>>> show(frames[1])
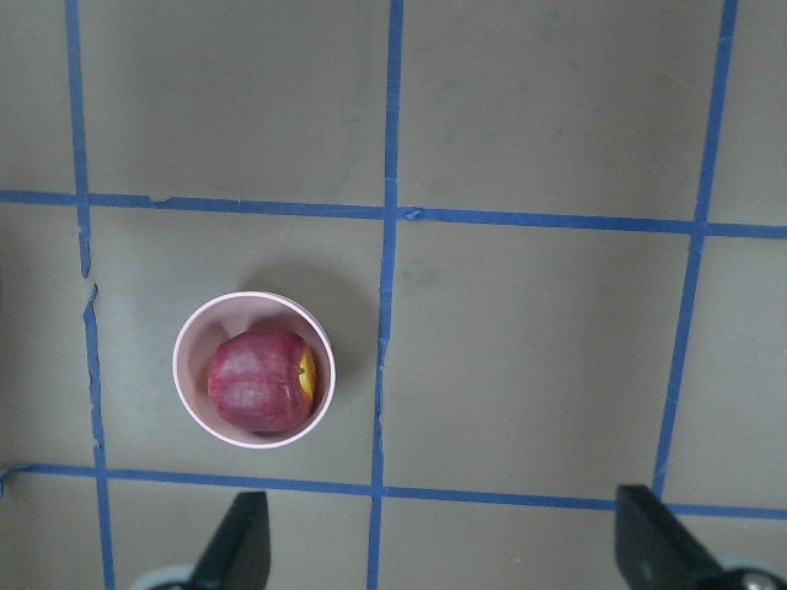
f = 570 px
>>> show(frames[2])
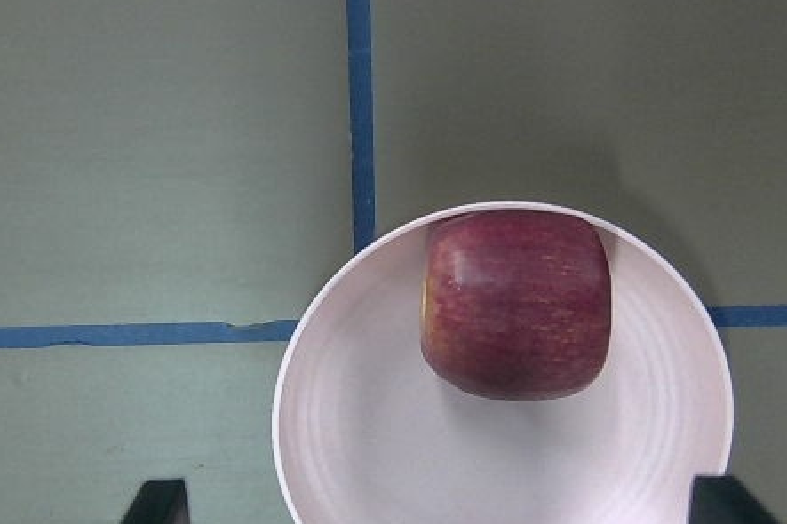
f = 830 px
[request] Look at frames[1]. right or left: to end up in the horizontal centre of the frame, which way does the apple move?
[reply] Right
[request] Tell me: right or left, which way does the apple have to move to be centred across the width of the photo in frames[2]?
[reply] Left
